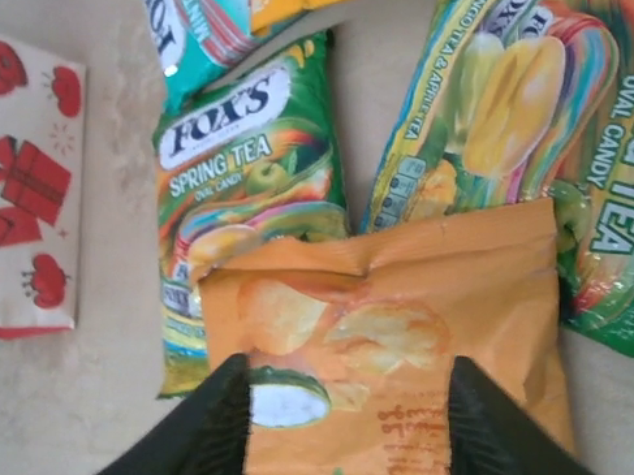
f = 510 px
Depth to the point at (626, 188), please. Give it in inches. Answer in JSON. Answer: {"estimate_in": 5.7}
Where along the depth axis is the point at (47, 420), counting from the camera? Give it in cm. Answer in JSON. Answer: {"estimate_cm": 38.6}
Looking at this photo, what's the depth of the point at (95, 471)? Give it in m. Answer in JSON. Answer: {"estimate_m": 0.342}
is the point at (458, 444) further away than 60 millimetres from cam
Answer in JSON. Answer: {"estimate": true}
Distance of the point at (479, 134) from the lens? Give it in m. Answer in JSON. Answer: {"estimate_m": 0.181}
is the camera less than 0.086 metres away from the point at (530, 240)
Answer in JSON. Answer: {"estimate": false}
